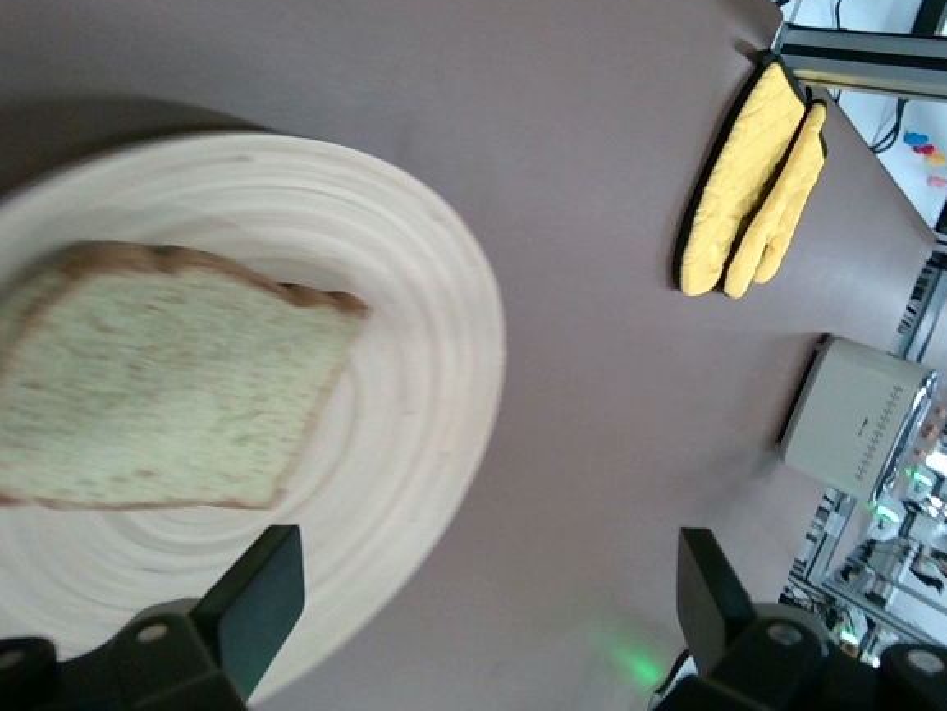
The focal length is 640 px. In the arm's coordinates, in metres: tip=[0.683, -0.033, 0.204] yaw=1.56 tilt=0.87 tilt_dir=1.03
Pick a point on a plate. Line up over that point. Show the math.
Plate: at (315, 214)
Spot straight below the gripper: (220, 347)
Error right in the image ≈ 0.057 m
Error up in the image ≈ 0.044 m
Image right, in the arm's axes = (cos(yaw), sin(yaw)) = (cos(1.56), sin(1.56)) = (0.011, 1.000)
Image up, in the arm's axes = (-sin(yaw), cos(yaw)) = (-1.000, 0.011)
Move = error right * image right + error up * image up = 0.057 * (0.011, 1.000) + 0.044 * (-1.000, 0.011) = (-0.043, 0.057) m
Goal = tip + move = (0.683, -0.033) + (-0.043, 0.057) = (0.640, 0.024) m
Distance to move = sqrt((-0.043)^2 + 0.057^2) = 0.071 m
Lined up before moving (within 0.02 m)? 0.071 >= 0.02, so no
